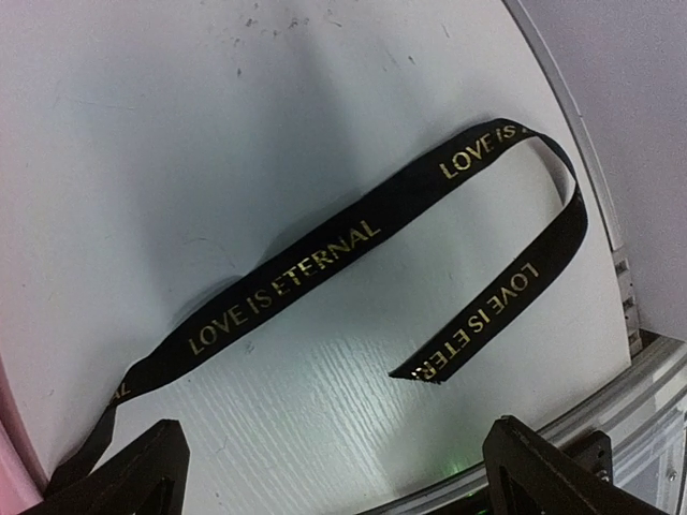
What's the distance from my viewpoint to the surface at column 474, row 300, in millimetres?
192 mm.
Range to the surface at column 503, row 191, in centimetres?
18.9 cm.
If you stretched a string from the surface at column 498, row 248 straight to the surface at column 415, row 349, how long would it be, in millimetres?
72 mm.
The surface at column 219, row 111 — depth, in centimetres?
18.2 cm.
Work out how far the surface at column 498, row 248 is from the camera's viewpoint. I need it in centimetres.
19.1 cm.
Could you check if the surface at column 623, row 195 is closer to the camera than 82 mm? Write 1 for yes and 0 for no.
0
